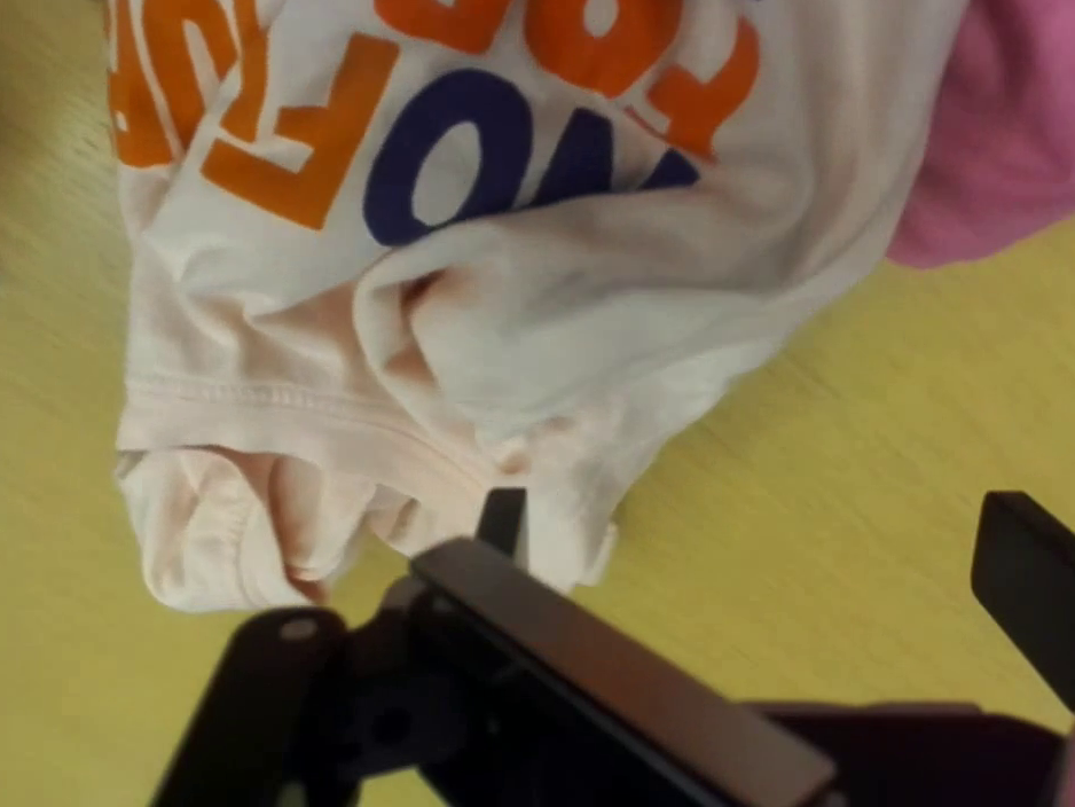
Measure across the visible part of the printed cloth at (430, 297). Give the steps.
Actual size ≈ 16.2 cm
Edges: (130, 297), (837, 297)
Size in the image = 837 − 130 = 707 px
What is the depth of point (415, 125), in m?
0.159
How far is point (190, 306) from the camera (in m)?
0.194
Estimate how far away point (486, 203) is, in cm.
16.7
